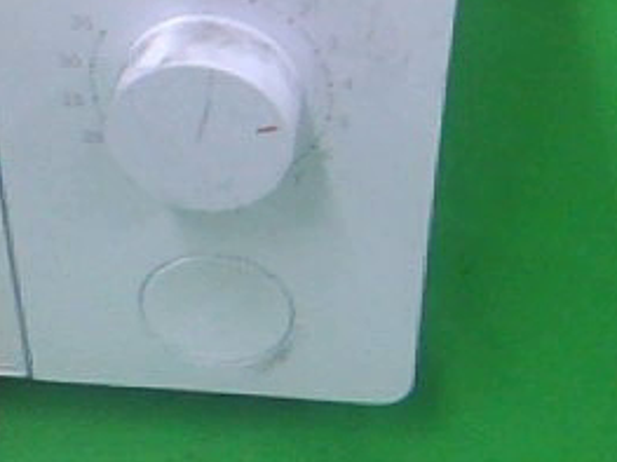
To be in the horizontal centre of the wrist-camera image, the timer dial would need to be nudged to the right.
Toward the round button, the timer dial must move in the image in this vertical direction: down.
